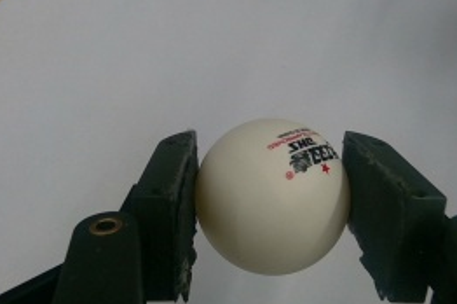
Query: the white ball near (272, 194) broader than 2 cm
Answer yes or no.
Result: Yes.
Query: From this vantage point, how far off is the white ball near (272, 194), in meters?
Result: Roughly 0.072 m.
